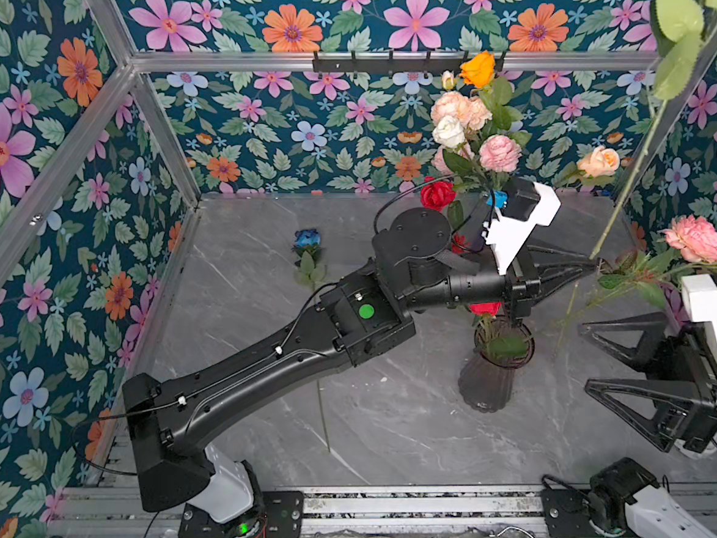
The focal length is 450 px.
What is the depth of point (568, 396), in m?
0.881
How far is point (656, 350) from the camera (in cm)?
44.7
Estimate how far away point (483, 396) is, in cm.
83.8
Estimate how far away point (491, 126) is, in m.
0.892
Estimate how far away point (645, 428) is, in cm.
37.8
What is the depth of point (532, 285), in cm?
42.7
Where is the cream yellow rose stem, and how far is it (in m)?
(597, 169), 0.686 m
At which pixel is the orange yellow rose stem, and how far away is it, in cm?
(478, 69), 82.3 cm
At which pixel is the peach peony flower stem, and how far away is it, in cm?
(474, 112), 84.9 cm
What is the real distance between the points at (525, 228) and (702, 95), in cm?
82.3
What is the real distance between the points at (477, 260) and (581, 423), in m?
0.577
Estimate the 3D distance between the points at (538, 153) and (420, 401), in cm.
69.3
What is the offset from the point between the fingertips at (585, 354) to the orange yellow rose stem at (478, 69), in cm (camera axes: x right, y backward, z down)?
-1.8, -39.7, -42.0
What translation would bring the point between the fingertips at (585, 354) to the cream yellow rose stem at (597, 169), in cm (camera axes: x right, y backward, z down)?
13.5, -25.9, -21.6
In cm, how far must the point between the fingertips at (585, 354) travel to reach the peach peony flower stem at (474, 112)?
54.8
